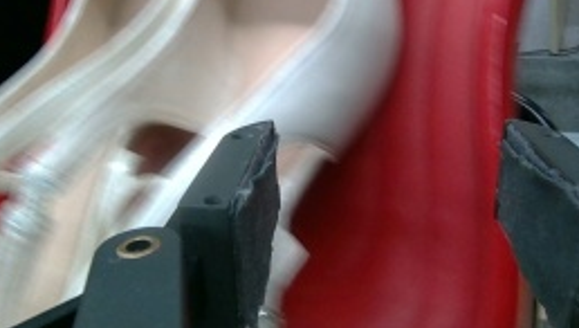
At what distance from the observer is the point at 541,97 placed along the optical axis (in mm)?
1427

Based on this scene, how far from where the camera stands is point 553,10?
4.719ft

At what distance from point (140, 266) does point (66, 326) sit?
0.051ft

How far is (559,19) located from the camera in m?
1.488

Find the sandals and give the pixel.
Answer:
[209, 32]

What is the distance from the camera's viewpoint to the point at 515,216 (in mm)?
90

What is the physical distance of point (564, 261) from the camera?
0.073 metres

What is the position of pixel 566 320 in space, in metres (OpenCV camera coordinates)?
(0.044, 0.025, 0.073)

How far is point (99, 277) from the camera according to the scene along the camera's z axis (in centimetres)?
6.7

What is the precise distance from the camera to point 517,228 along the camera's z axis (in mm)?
90

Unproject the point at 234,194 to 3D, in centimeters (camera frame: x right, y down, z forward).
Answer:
(-0.8, 0.4, 7.6)

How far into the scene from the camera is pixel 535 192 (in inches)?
3.19

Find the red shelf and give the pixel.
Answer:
[436,198]
